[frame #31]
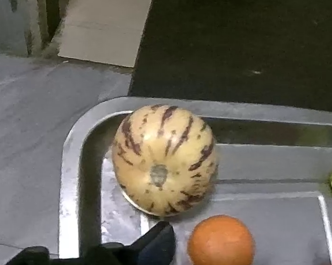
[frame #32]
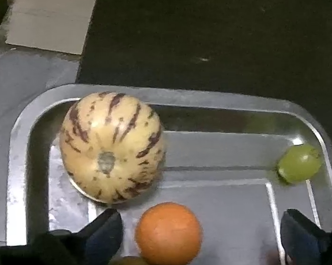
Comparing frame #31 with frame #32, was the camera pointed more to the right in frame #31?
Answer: No.
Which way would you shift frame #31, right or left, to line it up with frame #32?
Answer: Left.
